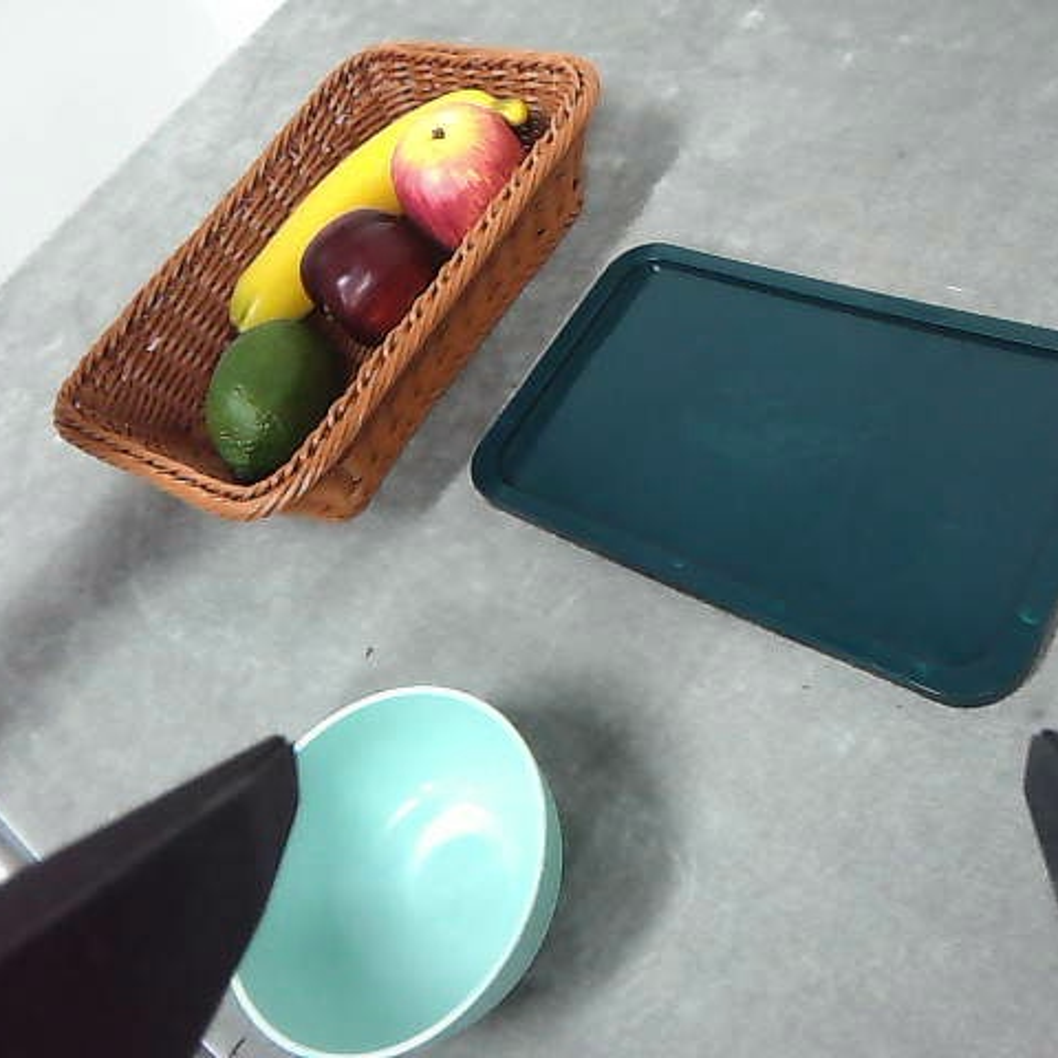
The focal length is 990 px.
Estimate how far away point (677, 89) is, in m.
0.575
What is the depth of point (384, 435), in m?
0.477
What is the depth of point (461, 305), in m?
0.484
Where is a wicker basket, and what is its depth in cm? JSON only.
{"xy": [131, 402], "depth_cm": 52.4}
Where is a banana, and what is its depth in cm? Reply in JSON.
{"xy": [270, 292], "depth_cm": 51.5}
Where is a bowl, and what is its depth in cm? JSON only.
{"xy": [411, 904], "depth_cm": 37.1}
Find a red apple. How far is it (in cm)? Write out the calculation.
Position in the image: (455, 159)
Edge pixels: (410, 217), (491, 110)
Size in pixels = √((491 − 410)² + (217 − 110)²) = 134 px
Physical size ≈ 6.7 cm
Distance = focal length × physical size / size in pixels = 990 × 6.7 / 134 = 49.5 cm
